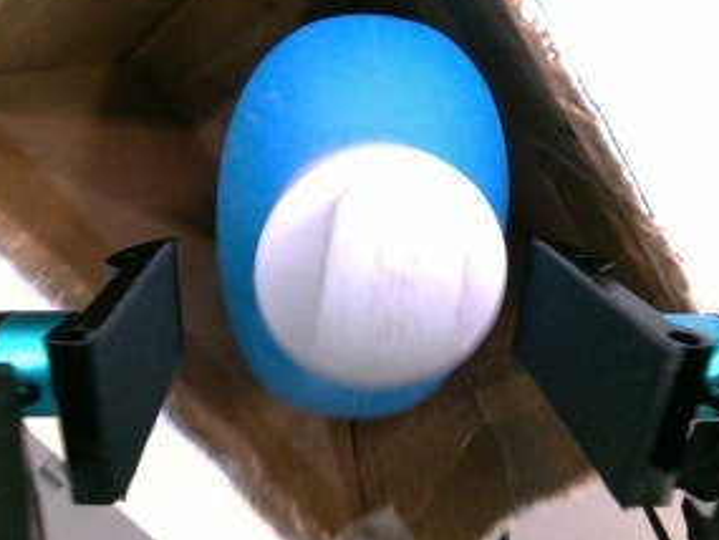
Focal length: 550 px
The distance separating the bottle at x=362, y=127 and the spot at pixel x=649, y=243 is roughly 5.7cm.
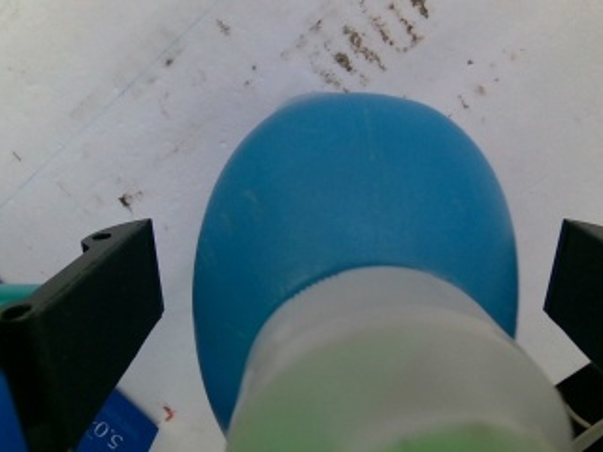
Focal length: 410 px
The distance separating the spot at pixel x=536, y=262 and the spot at pixel x=264, y=29 is roughly 19.8cm.
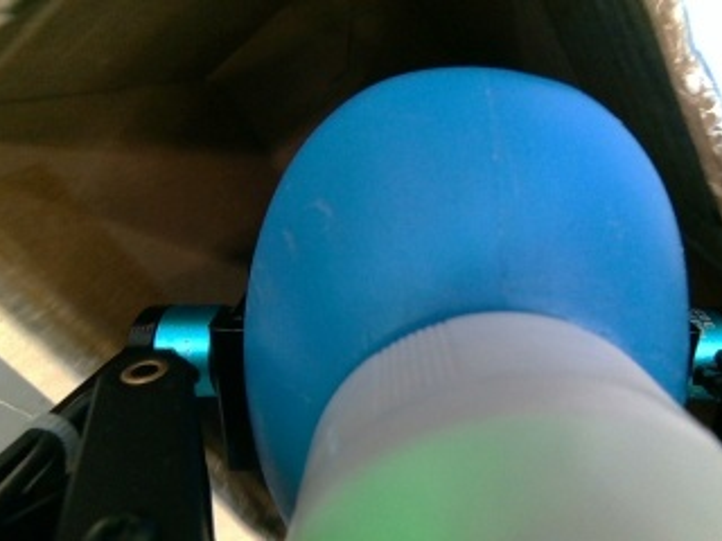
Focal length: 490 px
The distance separating the spot at pixel x=1, y=278 and the spot at pixel x=104, y=102 is roughly 6.6cm.
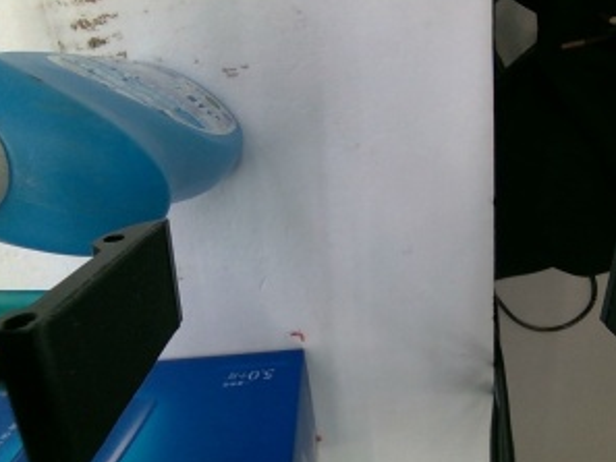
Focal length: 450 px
The distance separating the blue bottle at x=75, y=154 and the spot at pixel x=241, y=156 is roughly 16.9cm.
